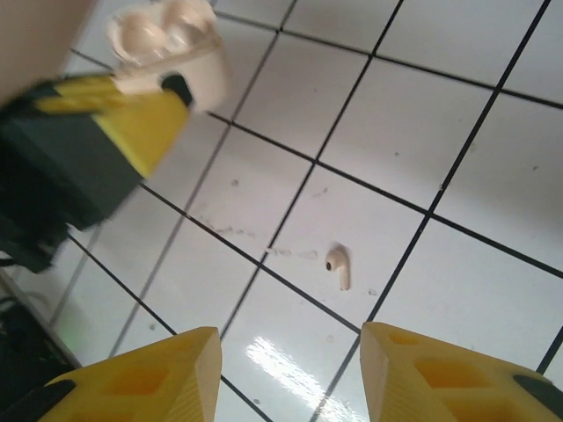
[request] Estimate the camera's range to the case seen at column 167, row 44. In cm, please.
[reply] approx. 16.2 cm
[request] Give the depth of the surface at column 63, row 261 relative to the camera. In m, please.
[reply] approx. 0.407 m
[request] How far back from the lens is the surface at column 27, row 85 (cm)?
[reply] approx. 50.3 cm
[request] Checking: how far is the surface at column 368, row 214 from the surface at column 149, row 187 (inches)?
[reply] approx. 9.1 in
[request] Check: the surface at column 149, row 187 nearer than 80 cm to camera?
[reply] yep
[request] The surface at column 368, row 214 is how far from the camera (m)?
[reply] approx. 0.268 m
